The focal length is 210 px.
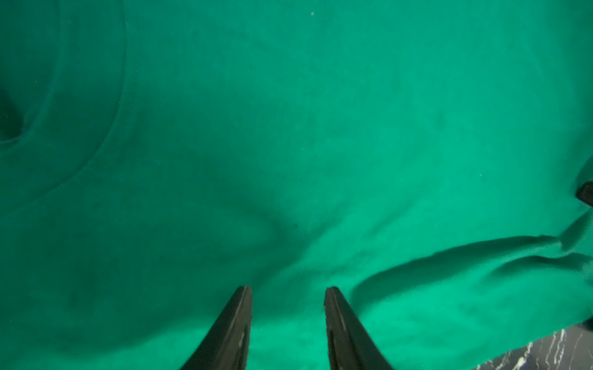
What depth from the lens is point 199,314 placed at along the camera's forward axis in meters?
0.10

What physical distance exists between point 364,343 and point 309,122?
9.0 cm

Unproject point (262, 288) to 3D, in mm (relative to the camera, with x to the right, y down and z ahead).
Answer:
(-16, 55, 114)

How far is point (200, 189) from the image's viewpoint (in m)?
0.10

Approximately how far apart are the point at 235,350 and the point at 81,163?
9.2 cm

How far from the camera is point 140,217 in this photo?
9.4 cm

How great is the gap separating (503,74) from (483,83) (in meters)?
0.02

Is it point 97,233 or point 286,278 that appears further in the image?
point 286,278

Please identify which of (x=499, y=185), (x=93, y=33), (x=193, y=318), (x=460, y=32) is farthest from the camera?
(x=499, y=185)

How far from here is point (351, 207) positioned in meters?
0.12

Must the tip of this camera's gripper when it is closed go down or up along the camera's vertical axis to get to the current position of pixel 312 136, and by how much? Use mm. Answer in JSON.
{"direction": "up", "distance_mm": 73}

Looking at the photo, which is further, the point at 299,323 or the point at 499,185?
the point at 499,185

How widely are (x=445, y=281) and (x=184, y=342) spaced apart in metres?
0.17

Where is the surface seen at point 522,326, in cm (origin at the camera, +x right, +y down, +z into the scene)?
(21.2, 12.5, 18.9)

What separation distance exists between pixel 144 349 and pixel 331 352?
89mm

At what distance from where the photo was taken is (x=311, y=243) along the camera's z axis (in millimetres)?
119

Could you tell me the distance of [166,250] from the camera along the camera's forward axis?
0.323 ft

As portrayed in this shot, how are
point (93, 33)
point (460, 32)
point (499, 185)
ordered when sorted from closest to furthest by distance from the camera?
point (93, 33)
point (460, 32)
point (499, 185)

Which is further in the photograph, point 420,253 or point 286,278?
point 420,253

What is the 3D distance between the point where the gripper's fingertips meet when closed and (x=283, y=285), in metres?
0.02

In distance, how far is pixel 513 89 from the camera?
0.492 feet

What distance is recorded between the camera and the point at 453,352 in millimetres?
166

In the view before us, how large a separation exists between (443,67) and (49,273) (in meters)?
0.23

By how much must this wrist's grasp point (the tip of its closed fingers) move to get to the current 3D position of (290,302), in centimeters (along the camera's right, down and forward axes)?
(0.0, 1.5, 2.4)

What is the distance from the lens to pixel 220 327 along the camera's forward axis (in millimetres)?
69

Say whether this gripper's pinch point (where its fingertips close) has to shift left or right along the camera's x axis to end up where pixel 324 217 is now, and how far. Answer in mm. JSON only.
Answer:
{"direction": "right", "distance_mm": 19}

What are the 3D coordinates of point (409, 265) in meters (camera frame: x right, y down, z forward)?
(0.081, 0.054, 0.141)
